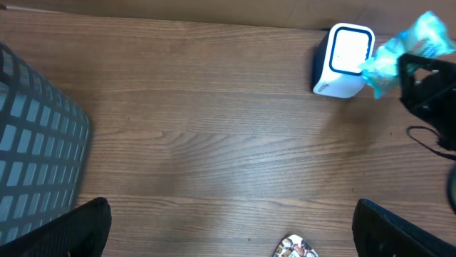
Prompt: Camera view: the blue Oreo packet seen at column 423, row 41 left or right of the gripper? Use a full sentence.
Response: Horizontally, the blue Oreo packet seen at column 423, row 41 is offset from the gripper to the right.

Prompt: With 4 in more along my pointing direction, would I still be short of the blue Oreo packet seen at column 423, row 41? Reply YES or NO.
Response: YES

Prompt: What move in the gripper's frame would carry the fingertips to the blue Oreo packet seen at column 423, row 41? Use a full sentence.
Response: Move the gripper 10.1 in to the right, 1.7 in up and 9.9 in forward.

